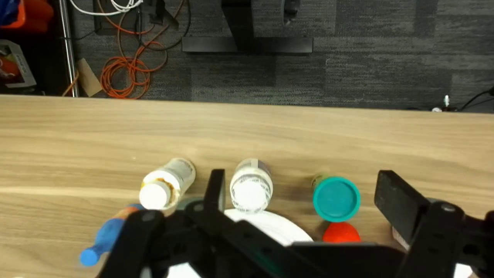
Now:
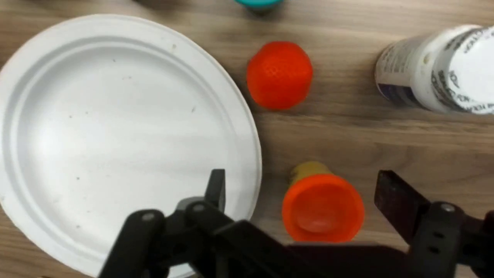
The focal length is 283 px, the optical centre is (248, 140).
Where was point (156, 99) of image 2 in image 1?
hidden
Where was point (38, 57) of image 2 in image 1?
hidden
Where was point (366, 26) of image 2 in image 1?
hidden
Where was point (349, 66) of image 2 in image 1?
[378, 227]
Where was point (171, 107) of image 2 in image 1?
hidden
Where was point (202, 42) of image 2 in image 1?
[292, 216]
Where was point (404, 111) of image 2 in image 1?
hidden
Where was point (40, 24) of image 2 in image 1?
hidden
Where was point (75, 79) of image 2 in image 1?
hidden
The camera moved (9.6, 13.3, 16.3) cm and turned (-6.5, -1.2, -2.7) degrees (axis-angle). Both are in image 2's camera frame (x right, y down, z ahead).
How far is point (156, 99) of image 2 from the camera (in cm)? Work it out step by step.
Match in image 1: hidden, so can't triangulate
Depth by eye ≈ 22.4 cm
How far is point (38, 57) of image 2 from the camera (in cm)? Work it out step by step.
Match in image 1: hidden, so can't triangulate
Depth by eye ≈ 20.5 cm
